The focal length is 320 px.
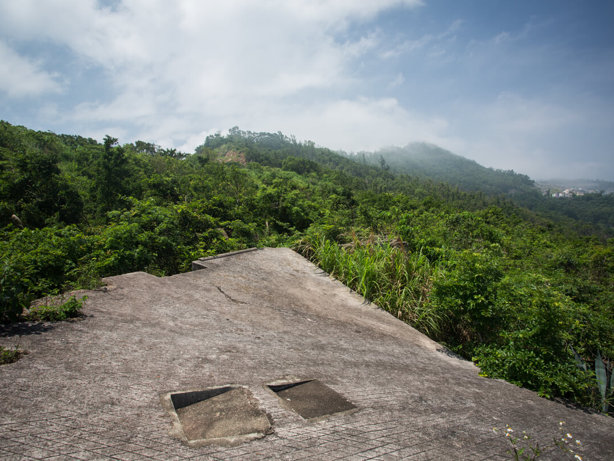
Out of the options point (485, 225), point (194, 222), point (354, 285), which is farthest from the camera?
point (485, 225)

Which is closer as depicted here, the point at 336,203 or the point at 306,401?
the point at 306,401

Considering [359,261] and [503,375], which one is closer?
[503,375]

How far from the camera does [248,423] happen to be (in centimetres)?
187

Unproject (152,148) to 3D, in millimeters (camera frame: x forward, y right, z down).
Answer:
(47613, -23105, -12279)

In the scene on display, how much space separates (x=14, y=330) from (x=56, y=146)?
131 feet

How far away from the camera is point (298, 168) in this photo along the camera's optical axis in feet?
227

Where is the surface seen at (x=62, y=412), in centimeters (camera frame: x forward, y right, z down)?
(157, -121, 90)

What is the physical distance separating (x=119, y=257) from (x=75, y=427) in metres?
5.00

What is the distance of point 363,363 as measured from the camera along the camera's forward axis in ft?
10.6

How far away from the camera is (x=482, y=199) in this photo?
7940 cm

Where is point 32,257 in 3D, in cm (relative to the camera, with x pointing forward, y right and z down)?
(408, -353, 35)

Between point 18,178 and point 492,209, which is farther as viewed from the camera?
point 492,209

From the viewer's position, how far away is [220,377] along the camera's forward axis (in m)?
2.31

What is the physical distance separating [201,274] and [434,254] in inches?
245

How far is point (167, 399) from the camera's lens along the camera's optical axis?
6.30ft

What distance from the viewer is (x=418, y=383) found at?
2953 millimetres

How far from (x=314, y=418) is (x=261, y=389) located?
1.43 feet

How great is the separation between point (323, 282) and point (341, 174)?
56.4 meters

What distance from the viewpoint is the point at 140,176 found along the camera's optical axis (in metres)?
21.0

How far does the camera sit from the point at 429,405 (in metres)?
2.51

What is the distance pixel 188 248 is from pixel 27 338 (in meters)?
5.33

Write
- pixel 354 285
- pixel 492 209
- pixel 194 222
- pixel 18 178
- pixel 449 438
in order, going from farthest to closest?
pixel 492 209
pixel 18 178
pixel 194 222
pixel 354 285
pixel 449 438
